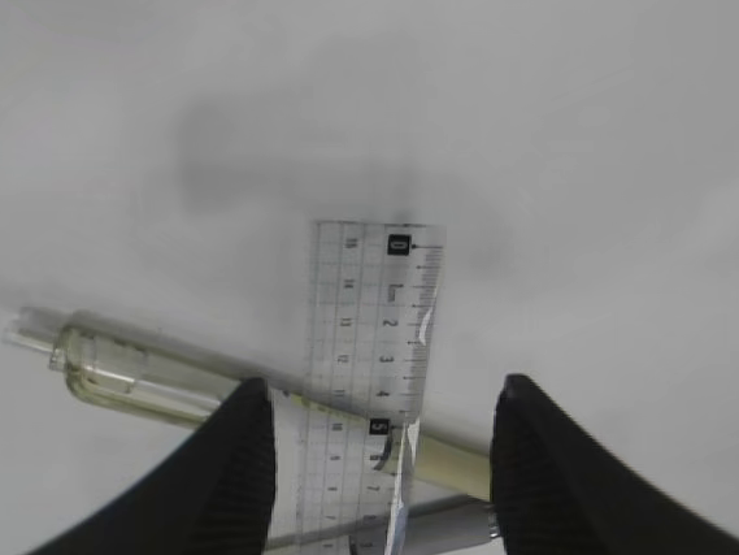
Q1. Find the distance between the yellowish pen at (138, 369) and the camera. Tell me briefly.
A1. 155 mm from the camera.

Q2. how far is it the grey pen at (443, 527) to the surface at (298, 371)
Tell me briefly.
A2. The distance is about 65 mm.

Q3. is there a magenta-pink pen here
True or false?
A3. false

